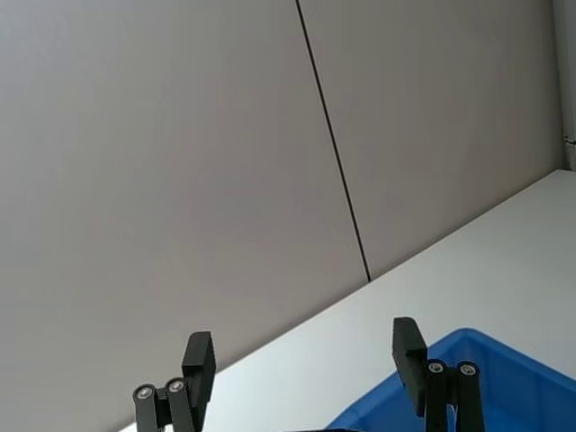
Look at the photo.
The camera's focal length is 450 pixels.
> Does the spot at pixel (x=56, y=137) or the spot at pixel (x=551, y=241) sit farther from the camera?
My answer is the spot at pixel (x=551, y=241).
> Based on this photo, what's the distance between the spot at pixel (x=56, y=137) and the spot at pixel (x=451, y=28) (centimetres)?
Roughly 52.0 cm in a straight line.
> From the camera's point of view, which is nearer: the spot at pixel (x=451, y=28) or the spot at pixel (x=123, y=245)?
Going with the spot at pixel (x=123, y=245).
> Between the spot at pixel (x=271, y=258) and the spot at pixel (x=123, y=245), how far is it (centimetres)?
My estimate is 17.4 cm.
> What's the camera's distance to the spot at pixel (x=461, y=28) (centimetres)?
That's 61.0 cm.
> How much distance separates the camera from the spot at pixel (x=271, y=258) (centimetres)?
About 54.4 cm.
> How far is the spot at pixel (x=461, y=28) away from the spot at pixel (x=381, y=15) (centimetres)?
Best guess: 14.3 cm.
